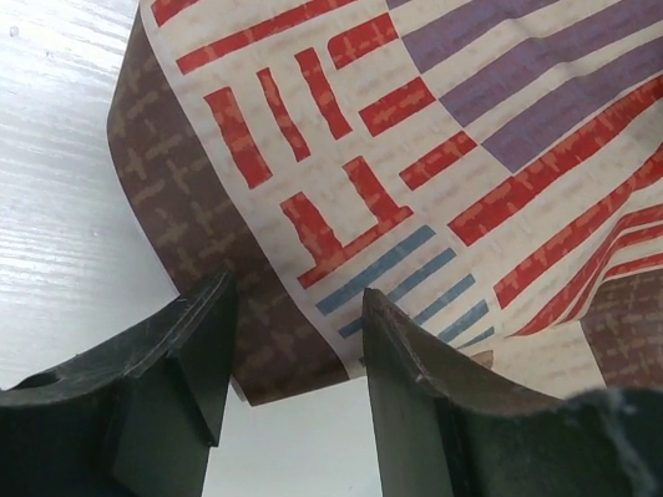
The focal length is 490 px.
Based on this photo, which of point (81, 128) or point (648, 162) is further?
point (648, 162)

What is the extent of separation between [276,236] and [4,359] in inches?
4.54

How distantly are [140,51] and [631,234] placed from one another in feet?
0.728

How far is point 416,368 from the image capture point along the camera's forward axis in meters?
0.087

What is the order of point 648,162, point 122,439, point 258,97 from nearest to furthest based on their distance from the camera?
point 122,439
point 258,97
point 648,162

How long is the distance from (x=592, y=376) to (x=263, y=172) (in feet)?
0.626

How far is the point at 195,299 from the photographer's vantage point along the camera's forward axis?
129mm

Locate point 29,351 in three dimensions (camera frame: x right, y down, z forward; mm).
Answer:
(-114, 39, 181)

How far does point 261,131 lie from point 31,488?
123mm

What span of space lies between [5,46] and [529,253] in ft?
0.654

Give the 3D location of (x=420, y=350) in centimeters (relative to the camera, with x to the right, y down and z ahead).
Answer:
(1.7, 2.0, 9.6)

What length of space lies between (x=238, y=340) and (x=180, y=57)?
0.300 feet

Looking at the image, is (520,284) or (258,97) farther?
(520,284)

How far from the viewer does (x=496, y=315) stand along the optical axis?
18.9 centimetres

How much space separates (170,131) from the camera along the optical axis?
5.97 inches

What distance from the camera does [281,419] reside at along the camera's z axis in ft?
0.738

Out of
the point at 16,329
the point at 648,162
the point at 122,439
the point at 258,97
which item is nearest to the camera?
the point at 122,439

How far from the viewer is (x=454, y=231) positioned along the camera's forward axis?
0.181 metres

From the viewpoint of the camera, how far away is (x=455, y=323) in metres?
0.181

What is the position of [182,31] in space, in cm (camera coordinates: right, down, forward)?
(-4.6, -6.6, 14.6)

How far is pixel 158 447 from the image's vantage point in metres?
0.083

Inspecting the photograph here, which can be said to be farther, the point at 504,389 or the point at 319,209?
the point at 319,209

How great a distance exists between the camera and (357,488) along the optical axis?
250 millimetres
